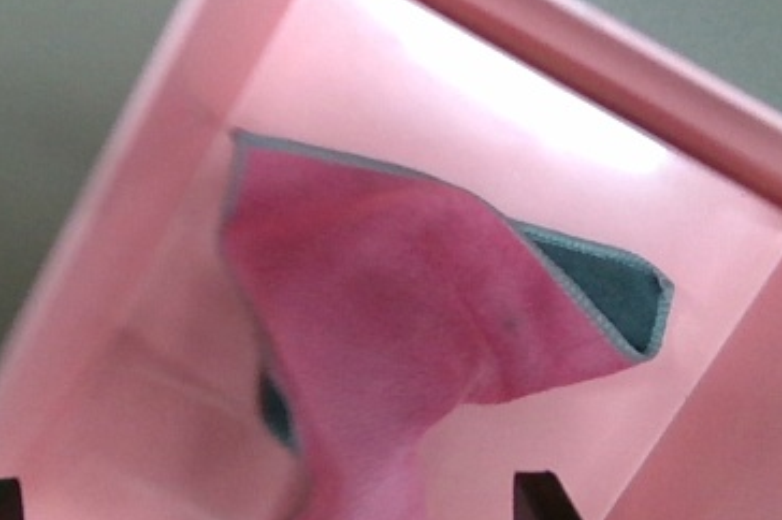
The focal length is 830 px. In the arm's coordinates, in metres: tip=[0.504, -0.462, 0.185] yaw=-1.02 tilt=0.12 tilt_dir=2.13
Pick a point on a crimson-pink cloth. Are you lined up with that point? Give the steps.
Crimson-pink cloth: at (400, 299)
Where the gripper would land: (343, 293)
Gap right in the image ≈ 0.021 m
Gap up in the image ≈ -0.002 m
Image right, in the arm's axes = (cos(yaw), sin(yaw)) = (cos(-1.02), sin(-1.02)) = (0.523, -0.852)
Image up, in the arm's axes = (-sin(yaw), cos(yaw)) = (0.852, 0.523)
Move = gap right × image right + gap up × image up = 0.021 × (0.523, -0.852) + (-0.002) × (0.852, 0.523) = (0.009, -0.019) m
New position = tip + move = (0.504, -0.462) + (0.009, -0.019) = (0.513, -0.481) m
Length of the move = √(0.009² + (-0.019)²) = 0.021 m
Lined up (within 0.02 m)? 0.021 ≥ 0.02, so no
